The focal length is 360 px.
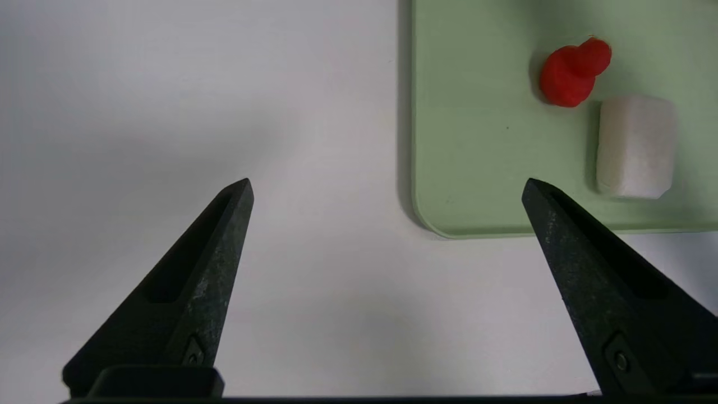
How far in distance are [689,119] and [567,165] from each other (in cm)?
15.5

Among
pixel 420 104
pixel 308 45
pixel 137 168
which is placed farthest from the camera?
pixel 420 104

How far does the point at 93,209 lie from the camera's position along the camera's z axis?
0.215 meters

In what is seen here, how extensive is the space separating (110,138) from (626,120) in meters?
0.377

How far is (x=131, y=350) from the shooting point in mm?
64

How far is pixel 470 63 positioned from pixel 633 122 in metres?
0.143

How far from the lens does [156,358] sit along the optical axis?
0.206 feet

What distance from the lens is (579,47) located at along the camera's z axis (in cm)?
27.3

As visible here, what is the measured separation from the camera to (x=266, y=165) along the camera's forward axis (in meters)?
0.242

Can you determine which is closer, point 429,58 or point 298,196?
point 298,196

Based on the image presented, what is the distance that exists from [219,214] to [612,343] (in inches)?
3.95

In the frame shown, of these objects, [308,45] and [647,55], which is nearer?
[308,45]

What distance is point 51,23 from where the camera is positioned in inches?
8.26

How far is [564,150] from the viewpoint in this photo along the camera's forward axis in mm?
306

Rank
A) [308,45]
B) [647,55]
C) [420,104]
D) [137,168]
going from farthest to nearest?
[647,55], [420,104], [308,45], [137,168]

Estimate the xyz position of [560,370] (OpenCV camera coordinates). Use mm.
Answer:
(177, 147, 309)

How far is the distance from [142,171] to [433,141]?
199mm

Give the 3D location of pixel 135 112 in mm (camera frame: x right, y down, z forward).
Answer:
(-135, -53, 221)

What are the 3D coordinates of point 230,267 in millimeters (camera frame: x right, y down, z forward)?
(-35, 19, 101)

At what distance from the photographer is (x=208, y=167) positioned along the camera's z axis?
233 mm

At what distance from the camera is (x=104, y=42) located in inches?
8.53

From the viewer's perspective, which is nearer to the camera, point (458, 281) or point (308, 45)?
point (308, 45)

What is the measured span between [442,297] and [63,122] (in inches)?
10.89
